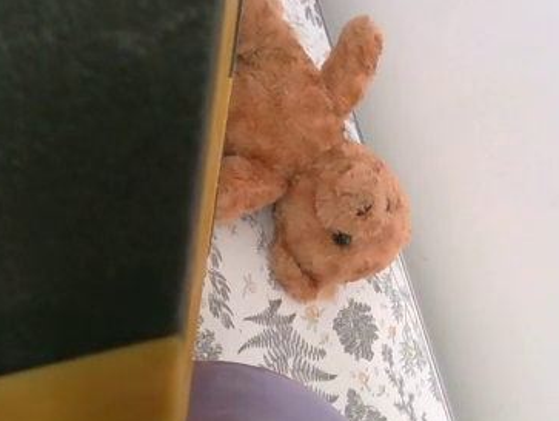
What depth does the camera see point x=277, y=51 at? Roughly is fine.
49 centimeters
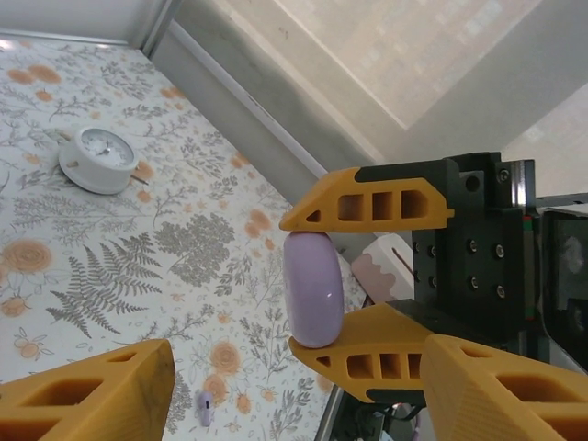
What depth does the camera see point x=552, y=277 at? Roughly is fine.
13 centimeters
